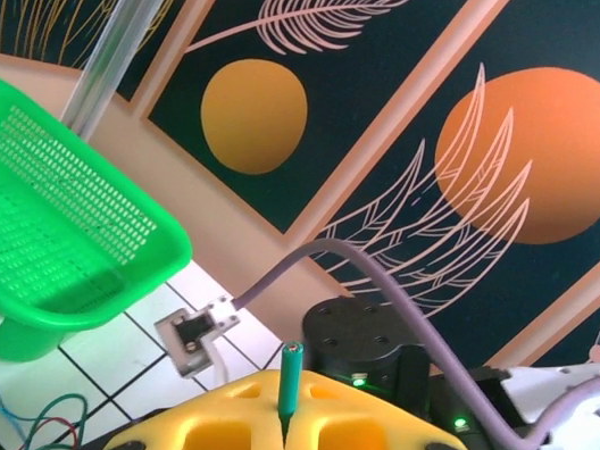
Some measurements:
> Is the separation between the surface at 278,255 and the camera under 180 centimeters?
Yes
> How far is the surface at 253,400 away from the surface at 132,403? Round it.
41 centimeters
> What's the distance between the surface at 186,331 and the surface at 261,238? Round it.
45 centimeters
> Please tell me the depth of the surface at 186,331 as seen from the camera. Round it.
28 centimeters
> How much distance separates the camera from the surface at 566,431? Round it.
26 centimeters
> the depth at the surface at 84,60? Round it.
71 centimeters
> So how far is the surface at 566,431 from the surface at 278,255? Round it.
51 centimeters
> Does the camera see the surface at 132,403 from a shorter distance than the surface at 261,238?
Yes
